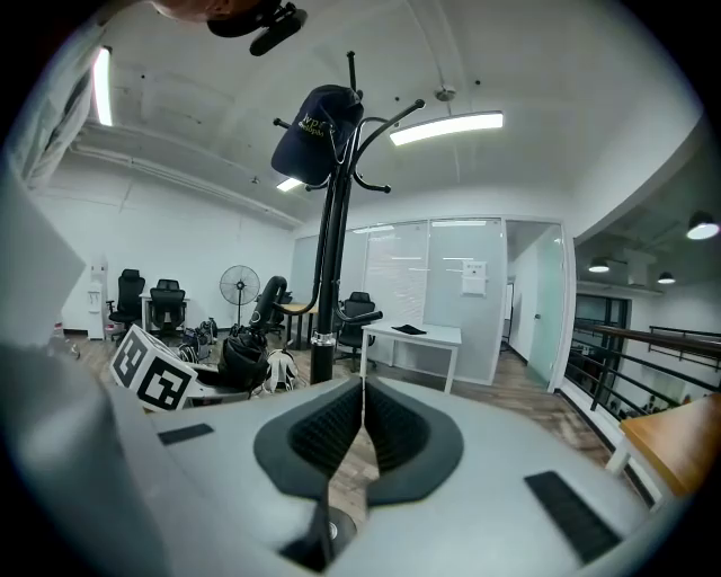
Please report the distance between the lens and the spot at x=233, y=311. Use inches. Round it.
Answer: About 123 inches from the camera.
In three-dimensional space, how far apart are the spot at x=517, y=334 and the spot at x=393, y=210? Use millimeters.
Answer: About 3758 millimeters.
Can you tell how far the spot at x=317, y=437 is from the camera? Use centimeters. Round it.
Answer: Approximately 6 centimeters.
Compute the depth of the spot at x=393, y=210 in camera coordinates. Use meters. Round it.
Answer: The spot at x=393, y=210 sits about 2.87 meters away.
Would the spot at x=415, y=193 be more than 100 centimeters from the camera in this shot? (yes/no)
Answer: yes
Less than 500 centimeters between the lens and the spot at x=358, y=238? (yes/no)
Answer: yes
